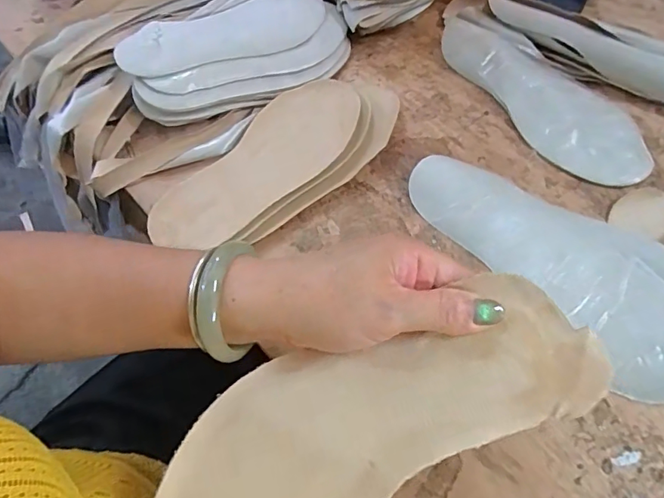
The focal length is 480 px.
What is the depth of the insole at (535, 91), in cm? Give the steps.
Edge pixels: (443, 27), (649, 176)
Real span ≈ 24.9 cm
Apparent span = sqrt((649 - 443)^2 + (176 - 27)^2) = 254 px
Distance from the camera = focal length * real span / apparent span = 480 * 24.9 / 254 = 47.1 cm
